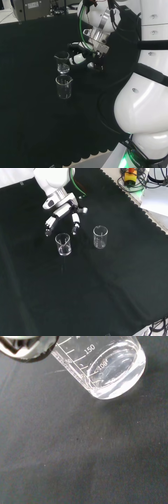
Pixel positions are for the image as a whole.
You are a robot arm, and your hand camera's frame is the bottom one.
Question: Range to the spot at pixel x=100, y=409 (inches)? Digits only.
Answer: 7.8

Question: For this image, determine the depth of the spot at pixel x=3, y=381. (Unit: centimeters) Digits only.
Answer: 41.7

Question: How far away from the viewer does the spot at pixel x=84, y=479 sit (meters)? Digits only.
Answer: 0.167

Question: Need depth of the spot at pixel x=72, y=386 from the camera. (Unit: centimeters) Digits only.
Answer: 25.1

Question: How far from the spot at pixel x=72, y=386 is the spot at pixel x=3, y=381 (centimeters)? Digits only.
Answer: 21.9

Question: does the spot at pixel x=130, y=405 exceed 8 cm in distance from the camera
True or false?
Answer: True

